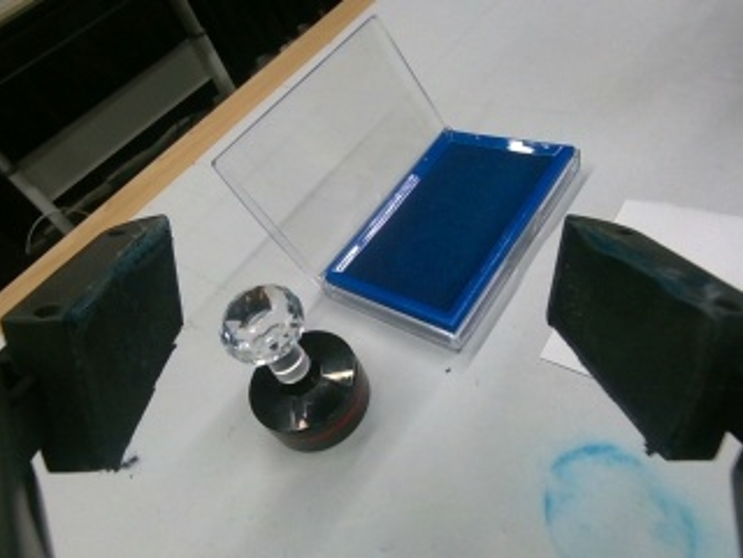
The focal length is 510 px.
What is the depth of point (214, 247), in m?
0.357
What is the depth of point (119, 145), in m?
1.665
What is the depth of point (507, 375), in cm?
22.1
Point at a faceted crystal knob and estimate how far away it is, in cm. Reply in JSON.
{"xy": [265, 315], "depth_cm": 19.5}
